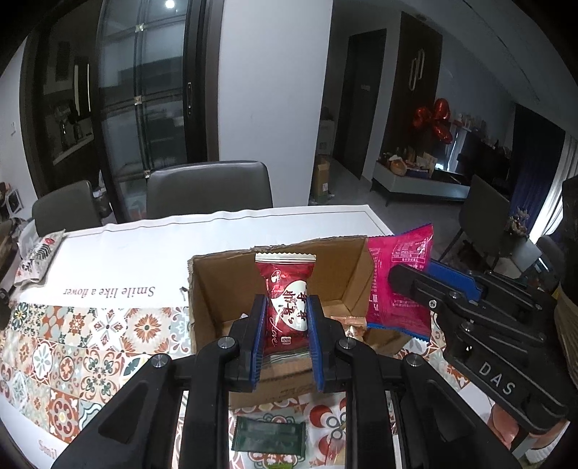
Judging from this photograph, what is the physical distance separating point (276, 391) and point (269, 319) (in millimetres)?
124

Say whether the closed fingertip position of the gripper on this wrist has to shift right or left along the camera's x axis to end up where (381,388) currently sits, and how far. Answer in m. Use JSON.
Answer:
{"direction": "right", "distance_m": 0.030}

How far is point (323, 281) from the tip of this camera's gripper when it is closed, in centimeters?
20.5

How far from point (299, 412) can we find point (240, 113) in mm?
1278

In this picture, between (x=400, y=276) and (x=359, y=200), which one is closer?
(x=400, y=276)

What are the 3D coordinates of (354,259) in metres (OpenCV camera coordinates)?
(0.098, 0.021, 0.312)

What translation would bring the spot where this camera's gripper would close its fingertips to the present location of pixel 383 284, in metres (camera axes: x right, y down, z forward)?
(0.068, -0.007, 0.014)

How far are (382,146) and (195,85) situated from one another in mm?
2021

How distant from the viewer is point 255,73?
909mm

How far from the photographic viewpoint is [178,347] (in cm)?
29.1

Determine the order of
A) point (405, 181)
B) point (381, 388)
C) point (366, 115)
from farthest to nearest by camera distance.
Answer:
1. point (366, 115)
2. point (405, 181)
3. point (381, 388)

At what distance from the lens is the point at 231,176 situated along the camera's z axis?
593 mm

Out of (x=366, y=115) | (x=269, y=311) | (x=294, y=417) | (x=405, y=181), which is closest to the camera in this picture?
(x=269, y=311)

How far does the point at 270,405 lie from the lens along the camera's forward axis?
242 millimetres

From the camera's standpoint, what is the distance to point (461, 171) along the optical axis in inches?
99.18

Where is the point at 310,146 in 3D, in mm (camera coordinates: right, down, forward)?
(149, -614, 1279)

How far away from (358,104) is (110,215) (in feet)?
10.748

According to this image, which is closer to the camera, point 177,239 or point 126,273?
point 126,273

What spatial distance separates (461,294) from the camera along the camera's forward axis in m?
0.087

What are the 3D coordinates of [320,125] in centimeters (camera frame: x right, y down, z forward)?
(52.2, -185.5, 304.7)

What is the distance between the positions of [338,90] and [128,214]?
322.9cm

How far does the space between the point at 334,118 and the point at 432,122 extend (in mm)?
1650

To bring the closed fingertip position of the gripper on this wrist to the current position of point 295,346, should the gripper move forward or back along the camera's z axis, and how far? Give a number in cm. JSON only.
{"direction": "back", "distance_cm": 2.4}

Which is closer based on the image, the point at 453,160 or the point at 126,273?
the point at 126,273

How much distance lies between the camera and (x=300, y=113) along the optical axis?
112.0 centimetres

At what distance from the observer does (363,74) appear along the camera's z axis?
214.0 centimetres

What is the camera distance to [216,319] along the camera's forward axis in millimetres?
311
